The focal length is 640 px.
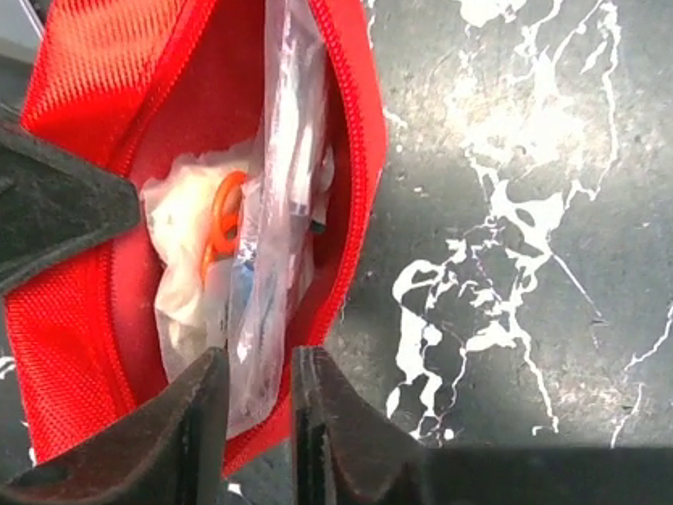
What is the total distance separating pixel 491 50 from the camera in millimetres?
249

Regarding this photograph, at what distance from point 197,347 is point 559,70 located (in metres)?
0.170

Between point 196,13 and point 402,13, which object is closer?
point 196,13

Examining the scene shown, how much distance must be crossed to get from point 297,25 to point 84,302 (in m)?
0.087

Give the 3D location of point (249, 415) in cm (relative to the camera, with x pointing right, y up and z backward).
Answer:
(-2.4, -4.4, -16.8)

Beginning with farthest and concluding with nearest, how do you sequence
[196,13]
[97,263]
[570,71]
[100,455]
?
[570,71] → [97,263] → [196,13] → [100,455]

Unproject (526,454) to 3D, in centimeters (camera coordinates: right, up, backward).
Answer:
(1.0, -1.1, -3.5)

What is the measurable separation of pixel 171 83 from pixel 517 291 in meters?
0.168

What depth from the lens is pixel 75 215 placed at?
149 mm

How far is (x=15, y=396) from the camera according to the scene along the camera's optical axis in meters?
0.286

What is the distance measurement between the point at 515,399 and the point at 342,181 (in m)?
0.147

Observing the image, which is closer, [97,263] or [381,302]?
[97,263]

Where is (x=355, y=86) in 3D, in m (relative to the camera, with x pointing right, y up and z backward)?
(0.004, 0.038, -0.147)

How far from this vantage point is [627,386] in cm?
25.7

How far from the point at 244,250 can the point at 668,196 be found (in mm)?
169

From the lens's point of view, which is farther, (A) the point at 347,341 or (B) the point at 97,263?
(A) the point at 347,341

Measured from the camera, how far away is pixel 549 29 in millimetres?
246

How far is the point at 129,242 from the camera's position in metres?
0.171

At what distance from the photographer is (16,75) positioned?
235 mm

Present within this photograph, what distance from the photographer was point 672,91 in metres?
0.244

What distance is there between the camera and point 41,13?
264 mm

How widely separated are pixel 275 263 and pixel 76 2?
0.246 ft

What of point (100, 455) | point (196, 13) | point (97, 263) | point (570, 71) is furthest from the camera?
point (570, 71)
